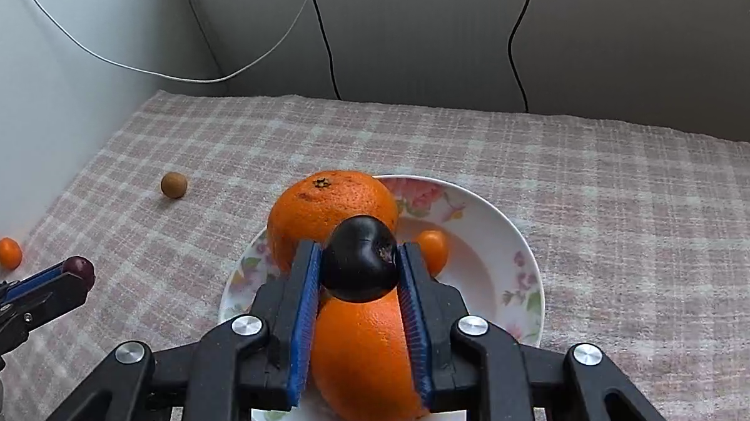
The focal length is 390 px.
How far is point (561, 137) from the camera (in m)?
0.286
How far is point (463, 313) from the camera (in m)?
0.084
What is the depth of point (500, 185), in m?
0.267
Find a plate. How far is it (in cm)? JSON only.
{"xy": [501, 254], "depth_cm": 19.9}
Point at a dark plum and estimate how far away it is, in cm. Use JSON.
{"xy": [358, 268], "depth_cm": 10.6}
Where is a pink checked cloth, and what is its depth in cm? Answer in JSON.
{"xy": [632, 210], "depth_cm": 21.8}
